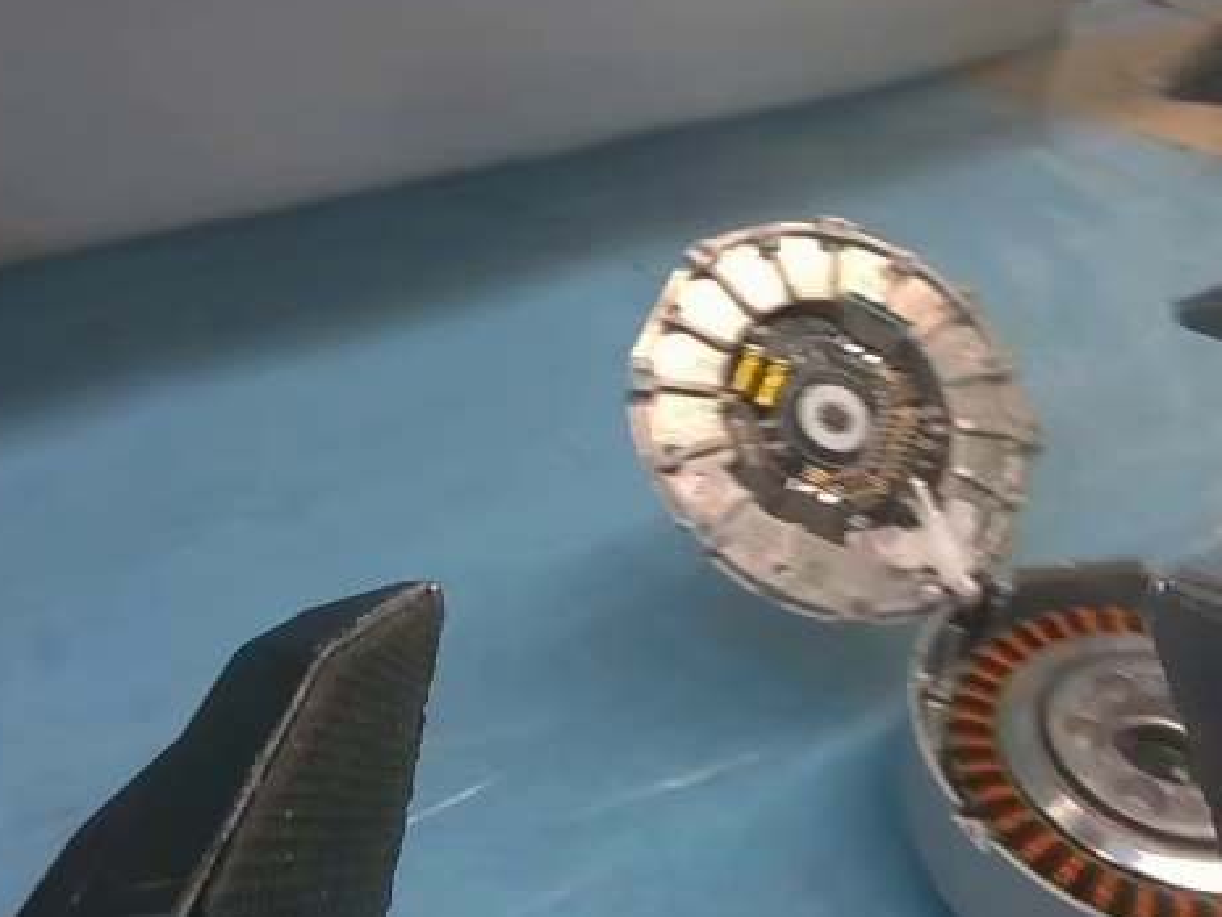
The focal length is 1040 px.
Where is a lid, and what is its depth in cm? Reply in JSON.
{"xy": [837, 432], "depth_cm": 19.3}
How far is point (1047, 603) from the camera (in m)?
0.195
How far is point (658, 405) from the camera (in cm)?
17.9
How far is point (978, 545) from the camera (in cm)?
19.0
